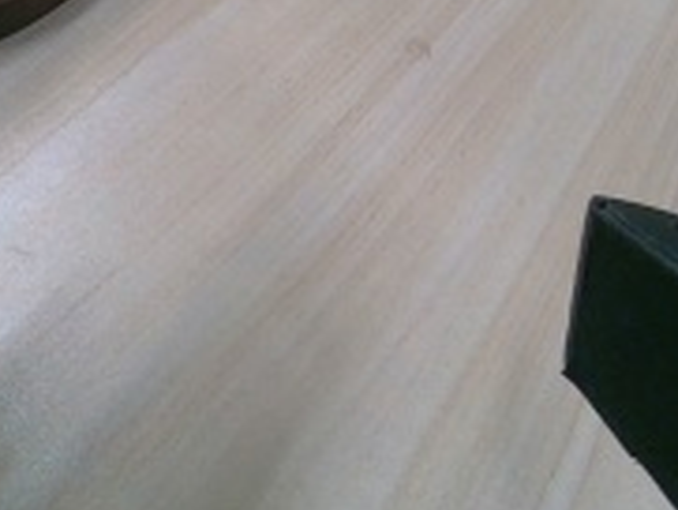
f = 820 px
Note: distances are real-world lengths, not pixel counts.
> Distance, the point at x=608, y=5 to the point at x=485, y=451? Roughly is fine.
About 0.13m.
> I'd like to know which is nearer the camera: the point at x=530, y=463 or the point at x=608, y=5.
The point at x=530, y=463.
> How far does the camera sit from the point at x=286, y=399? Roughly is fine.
About 0.13m.
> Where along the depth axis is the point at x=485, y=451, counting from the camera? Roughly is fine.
About 0.15m.
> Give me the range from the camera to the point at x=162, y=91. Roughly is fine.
About 0.15m.
